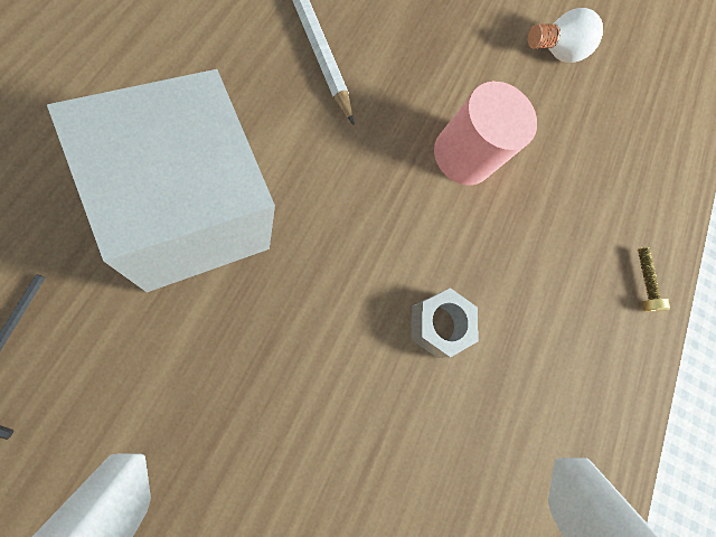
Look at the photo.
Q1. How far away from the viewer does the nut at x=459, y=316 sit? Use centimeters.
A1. 18.9 cm

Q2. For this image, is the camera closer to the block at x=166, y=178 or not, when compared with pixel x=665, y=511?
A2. Yes

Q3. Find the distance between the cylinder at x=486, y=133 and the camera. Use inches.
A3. 7.0 in

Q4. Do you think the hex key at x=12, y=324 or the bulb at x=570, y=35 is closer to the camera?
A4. The hex key

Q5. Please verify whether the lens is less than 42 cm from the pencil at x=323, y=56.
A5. Yes

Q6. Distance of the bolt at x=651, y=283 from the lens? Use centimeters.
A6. 21.8 cm

